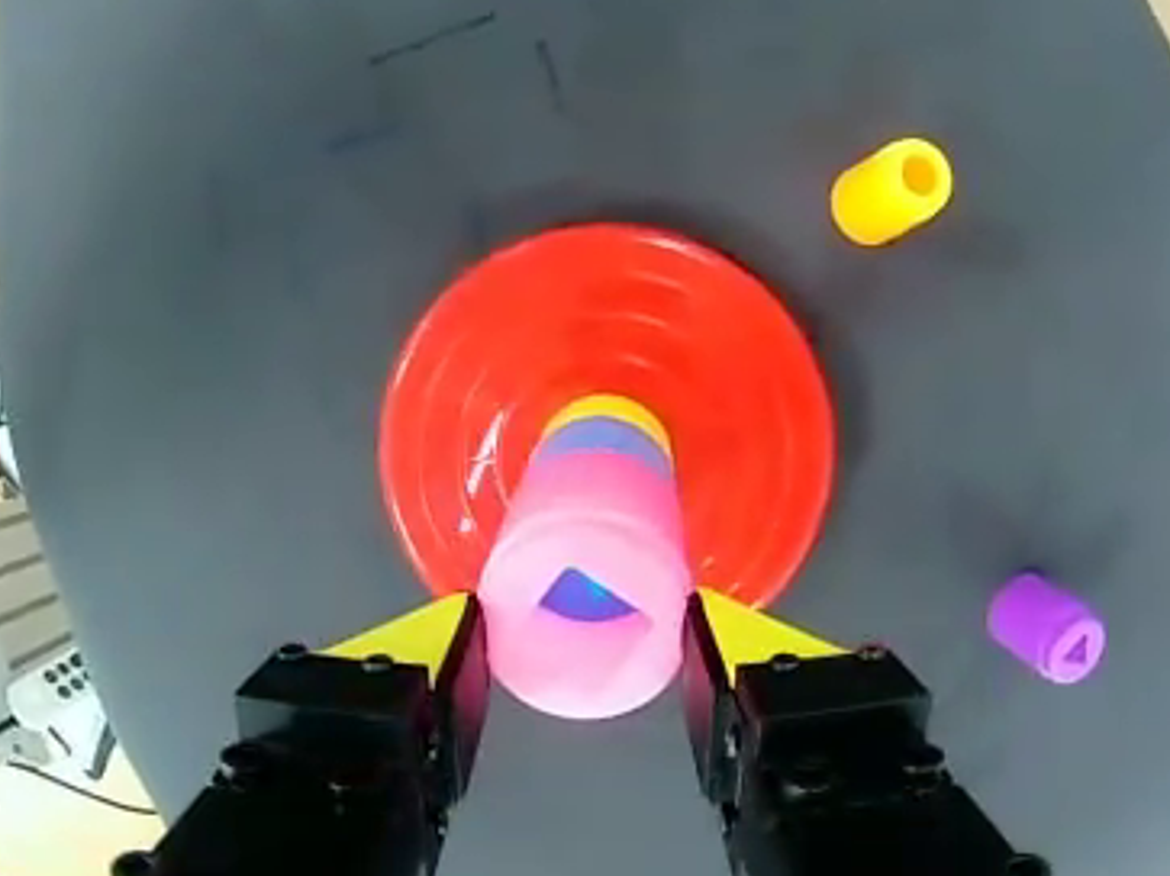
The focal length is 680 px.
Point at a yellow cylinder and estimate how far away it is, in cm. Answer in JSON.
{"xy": [891, 191], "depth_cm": 20.9}
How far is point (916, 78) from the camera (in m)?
0.25
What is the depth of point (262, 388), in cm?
26.6
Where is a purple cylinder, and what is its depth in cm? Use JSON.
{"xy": [1042, 619], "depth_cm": 22.4}
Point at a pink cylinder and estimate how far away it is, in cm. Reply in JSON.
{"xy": [591, 520], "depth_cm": 11.1}
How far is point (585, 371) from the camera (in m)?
0.24
